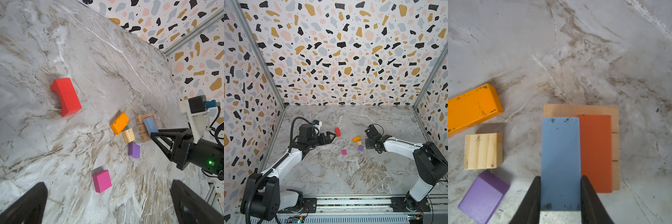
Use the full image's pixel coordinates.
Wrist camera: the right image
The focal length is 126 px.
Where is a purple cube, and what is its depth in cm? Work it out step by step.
Pixel: (483, 195)
Opposite edges: (469, 188), (497, 206)
Apparent span = √((497 − 469)² + (206 − 188)²) = 33 px
Real span ≈ 2.9 cm
Distance = focal length × real span / apparent span = 126 × 2.9 / 33 = 11.1 cm
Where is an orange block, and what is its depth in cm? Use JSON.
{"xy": [466, 110], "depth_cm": 11.9}
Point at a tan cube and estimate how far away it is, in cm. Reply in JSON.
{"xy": [483, 151], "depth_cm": 11.6}
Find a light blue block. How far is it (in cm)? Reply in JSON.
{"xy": [560, 155], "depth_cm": 9.1}
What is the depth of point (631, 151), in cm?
13.7
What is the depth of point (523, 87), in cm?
13.9
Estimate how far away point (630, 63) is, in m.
0.148
